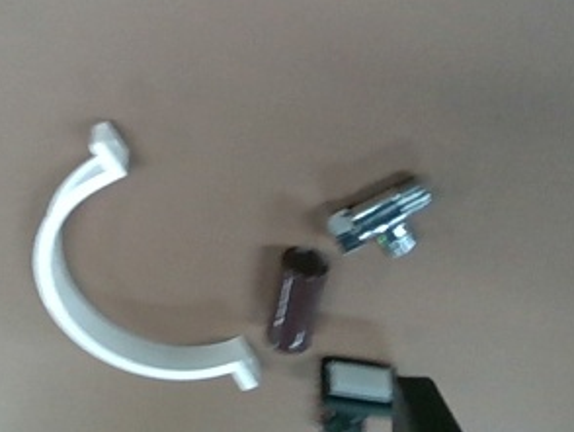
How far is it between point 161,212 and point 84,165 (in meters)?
0.054

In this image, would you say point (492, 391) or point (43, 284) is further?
point (492, 391)

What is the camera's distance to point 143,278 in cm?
48.1

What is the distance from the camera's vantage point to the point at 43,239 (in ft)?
1.445

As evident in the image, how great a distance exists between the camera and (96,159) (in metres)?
0.427

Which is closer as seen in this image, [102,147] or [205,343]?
[102,147]

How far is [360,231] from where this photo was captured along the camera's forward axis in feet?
1.455

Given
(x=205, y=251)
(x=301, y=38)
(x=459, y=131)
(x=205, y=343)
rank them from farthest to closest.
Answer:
(x=205, y=343) → (x=205, y=251) → (x=459, y=131) → (x=301, y=38)

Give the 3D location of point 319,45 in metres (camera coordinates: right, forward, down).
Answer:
(0.017, 0.400, -0.091)

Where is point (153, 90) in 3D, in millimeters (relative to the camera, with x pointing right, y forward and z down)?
(-74, 411, -69)

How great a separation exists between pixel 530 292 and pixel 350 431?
15.1 cm

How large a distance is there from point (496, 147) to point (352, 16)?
115 millimetres

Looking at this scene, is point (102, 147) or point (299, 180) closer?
point (102, 147)

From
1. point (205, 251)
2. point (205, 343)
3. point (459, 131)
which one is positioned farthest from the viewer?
point (205, 343)

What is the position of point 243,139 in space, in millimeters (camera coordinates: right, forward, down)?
(-25, 429, -44)

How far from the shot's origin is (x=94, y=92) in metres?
0.410

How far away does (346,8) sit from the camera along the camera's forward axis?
38.9 centimetres

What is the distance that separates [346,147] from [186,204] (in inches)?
3.96

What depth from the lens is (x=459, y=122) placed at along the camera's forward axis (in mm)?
427

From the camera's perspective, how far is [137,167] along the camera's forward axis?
0.437 meters

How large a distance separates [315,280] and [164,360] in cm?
12.1

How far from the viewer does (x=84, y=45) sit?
39.5 centimetres

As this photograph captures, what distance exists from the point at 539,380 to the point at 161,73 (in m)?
0.326
